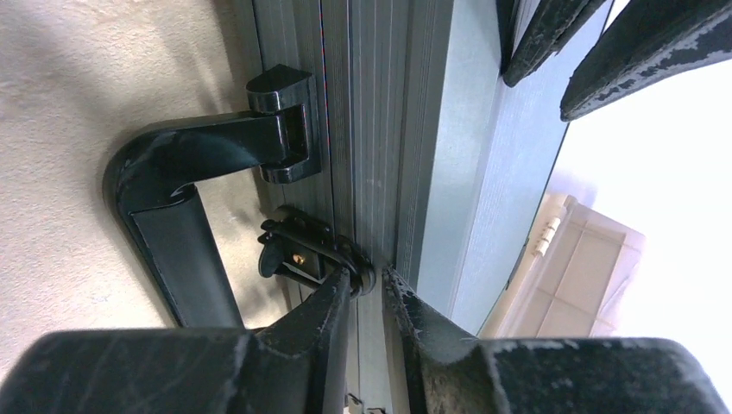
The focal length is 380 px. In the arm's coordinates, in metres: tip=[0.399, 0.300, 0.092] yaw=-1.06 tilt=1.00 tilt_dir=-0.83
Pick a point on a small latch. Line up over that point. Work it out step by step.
Small latch: pixel (306, 252)
Spot straight below the gripper: (308, 249)
Error right in the image ≈ -0.001 m
Error up in the image ≈ 0.000 m
Image right, in the arm's axes = (cos(yaw), sin(yaw)) = (cos(-1.06), sin(-1.06)) = (0.489, -0.872)
Image up, in the arm's axes = (-sin(yaw), cos(yaw)) = (0.872, 0.489)
Move = error right × image right + error up × image up = -0.001 × (0.489, -0.872) + 0.000 × (0.872, 0.489) = (0.000, 0.001) m
Target = tip + move = (0.399, 0.300) + (0.000, 0.001) = (0.399, 0.301) m
Length of the move = √(0.000² + 0.001²) = 0.001 m
Lined up before moving (within 0.02 m)? 0.001 < 0.02, so yes
